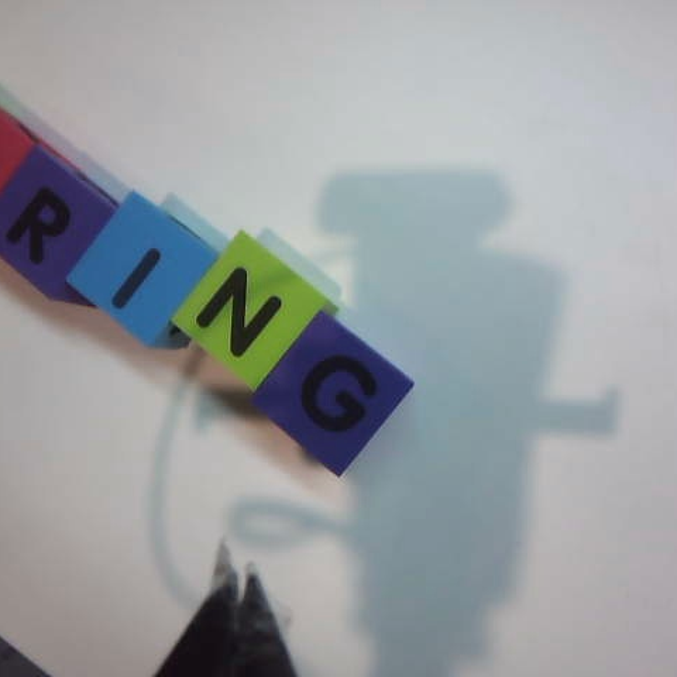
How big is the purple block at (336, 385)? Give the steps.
Actual size ≈ 4.9 cm
Endpoints: (293, 438), (367, 347)
Apparent size = √((367 − 293)² + (438 − 347)²) = 117 px
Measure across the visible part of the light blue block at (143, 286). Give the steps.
Actual size ≈ 5.0 cm
Endpoints: (118, 320), (187, 230)
Apparent size = √((187 − 118)² + (320 − 230)²) = 113 px
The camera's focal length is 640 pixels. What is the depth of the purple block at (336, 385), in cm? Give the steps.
Depth = focal length × actual size ÷ apparent size = 640 × 4.9 ÷ 117 = 26.8 cm
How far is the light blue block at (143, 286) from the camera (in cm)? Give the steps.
Depth = focal length × actual size ÷ apparent size = 640 × 5.0 ÷ 113 = 28.3 cm
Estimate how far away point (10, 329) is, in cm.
34.7
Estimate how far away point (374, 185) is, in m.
0.317
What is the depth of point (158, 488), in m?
0.330
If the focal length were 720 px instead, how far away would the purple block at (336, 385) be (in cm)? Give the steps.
Depth = focal length × actual size ÷ apparent size = 720 × 4.9 ÷ 117 = 30.2 cm
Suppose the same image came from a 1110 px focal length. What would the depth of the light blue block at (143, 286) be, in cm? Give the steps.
Depth = focal length × actual size ÷ apparent size = 1110 × 5.0 ÷ 113 = 49.1 cm
